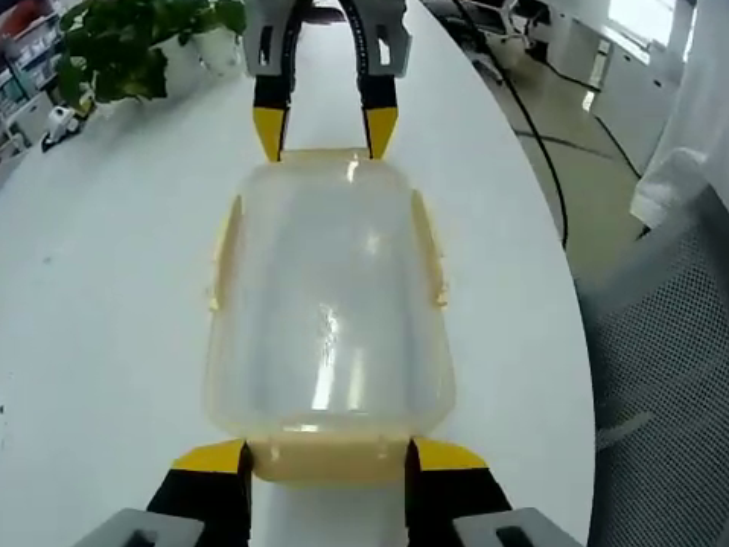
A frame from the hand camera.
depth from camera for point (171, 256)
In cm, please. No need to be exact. 27 cm
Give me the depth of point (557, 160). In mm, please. 1598 mm
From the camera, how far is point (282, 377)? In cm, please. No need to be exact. 18 cm
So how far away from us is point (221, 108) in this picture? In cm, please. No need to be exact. 42 cm
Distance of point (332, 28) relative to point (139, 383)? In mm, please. 829 mm
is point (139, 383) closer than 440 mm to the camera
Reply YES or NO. YES
